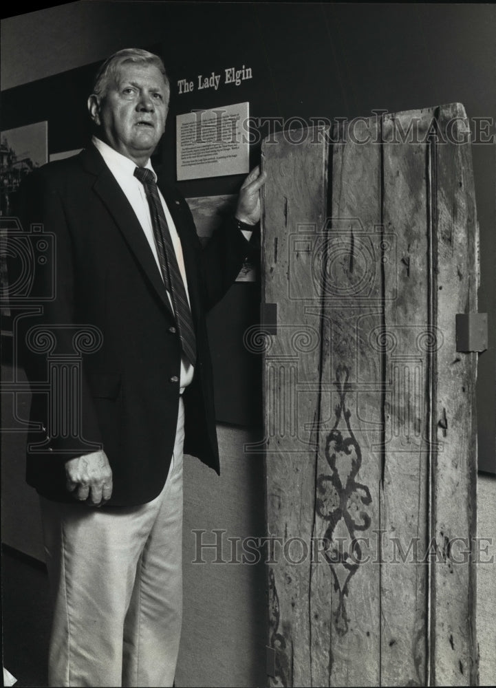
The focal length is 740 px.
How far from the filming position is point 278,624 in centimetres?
221

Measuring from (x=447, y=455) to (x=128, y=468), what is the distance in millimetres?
905

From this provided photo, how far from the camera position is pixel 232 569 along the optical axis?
2.26 metres

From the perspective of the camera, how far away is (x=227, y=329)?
7.30 ft

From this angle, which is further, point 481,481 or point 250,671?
point 250,671

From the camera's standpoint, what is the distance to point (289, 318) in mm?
2121

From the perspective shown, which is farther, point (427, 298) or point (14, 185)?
point (14, 185)

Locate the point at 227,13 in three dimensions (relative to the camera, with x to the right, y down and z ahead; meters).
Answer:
(-0.06, -0.97, 2.16)

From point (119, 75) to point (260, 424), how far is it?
1.13 m

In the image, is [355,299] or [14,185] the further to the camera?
[14,185]

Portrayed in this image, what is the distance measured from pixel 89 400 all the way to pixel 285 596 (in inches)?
32.6

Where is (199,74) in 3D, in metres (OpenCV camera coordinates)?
(-0.14, -0.81, 2.21)

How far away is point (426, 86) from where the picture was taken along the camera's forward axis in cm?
191

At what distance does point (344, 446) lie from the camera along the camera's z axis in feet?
6.79

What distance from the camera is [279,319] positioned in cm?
214

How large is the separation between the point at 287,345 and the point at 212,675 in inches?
43.1

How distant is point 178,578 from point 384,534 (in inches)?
27.0

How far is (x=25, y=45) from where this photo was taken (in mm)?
2549

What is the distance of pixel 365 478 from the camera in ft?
6.72

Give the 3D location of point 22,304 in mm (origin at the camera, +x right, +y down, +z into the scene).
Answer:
(-705, -124, 2303)

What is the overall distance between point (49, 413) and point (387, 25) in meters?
1.49
